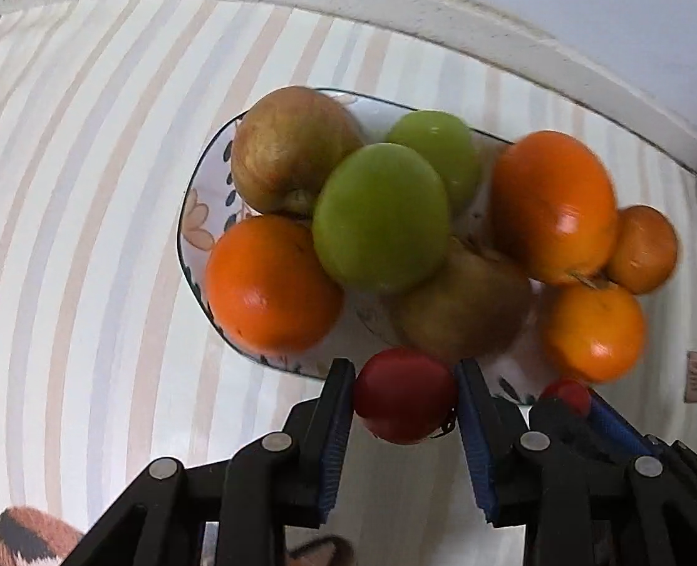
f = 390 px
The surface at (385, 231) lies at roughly 13.0 cm from the camera.
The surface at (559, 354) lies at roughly 17.9 cm from the camera.
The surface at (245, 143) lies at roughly 15.5 cm from the camera.
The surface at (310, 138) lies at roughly 15.2 cm from the camera.
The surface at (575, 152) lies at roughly 16.0 cm from the camera.
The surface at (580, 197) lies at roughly 15.5 cm from the camera.
